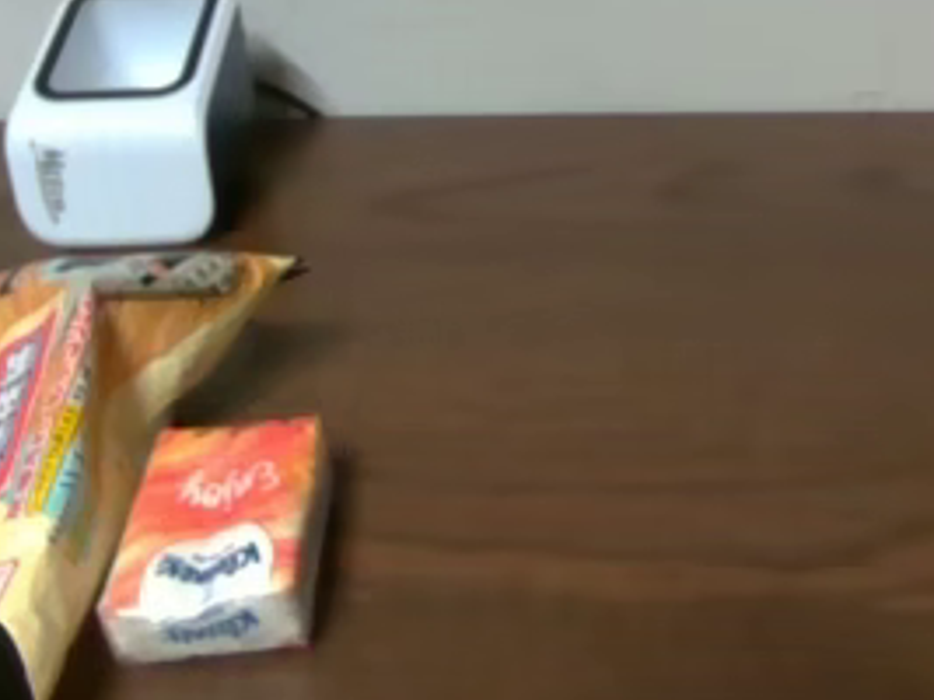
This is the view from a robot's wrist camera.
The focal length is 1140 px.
How wide does the orange box at <211, 586> measure? Answer in a sentence.
=> I'd put it at 53 mm.
Camera-to-white barcode scanner at <131, 106> range? Tell me briefly.
=> Around 482 mm.
